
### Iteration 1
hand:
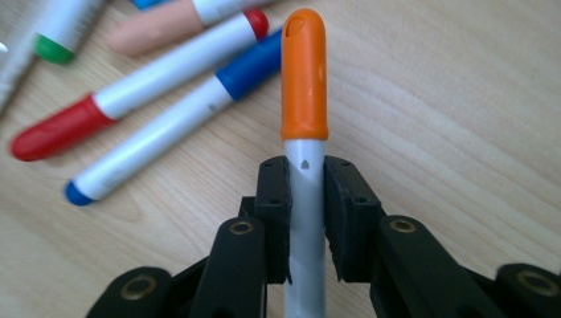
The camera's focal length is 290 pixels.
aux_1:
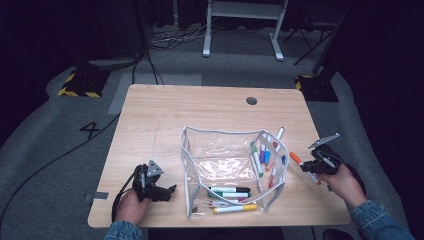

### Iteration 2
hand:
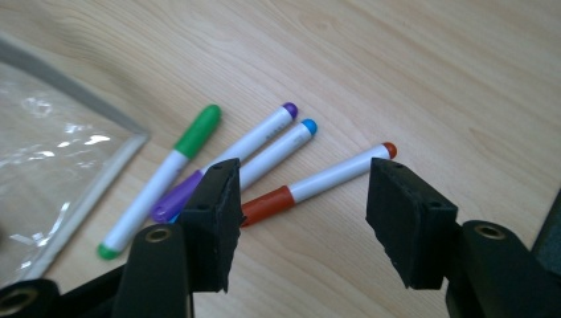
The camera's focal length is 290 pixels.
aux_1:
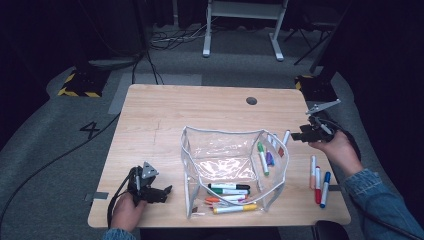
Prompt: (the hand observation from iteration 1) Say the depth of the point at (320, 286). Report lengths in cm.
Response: 9.3 centimeters

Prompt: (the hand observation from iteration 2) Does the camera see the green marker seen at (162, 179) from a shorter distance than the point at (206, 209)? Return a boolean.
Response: false

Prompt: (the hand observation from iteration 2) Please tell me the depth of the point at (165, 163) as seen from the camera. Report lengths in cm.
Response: 21.1 centimeters

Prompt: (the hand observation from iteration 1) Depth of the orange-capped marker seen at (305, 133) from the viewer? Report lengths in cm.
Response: 9.4 centimeters

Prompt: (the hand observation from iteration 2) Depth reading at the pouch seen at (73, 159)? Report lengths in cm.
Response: 22.5 centimeters

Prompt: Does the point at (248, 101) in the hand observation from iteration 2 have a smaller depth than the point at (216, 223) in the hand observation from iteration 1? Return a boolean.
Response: false

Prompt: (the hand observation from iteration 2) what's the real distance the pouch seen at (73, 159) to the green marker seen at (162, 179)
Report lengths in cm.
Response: 8.1 centimeters

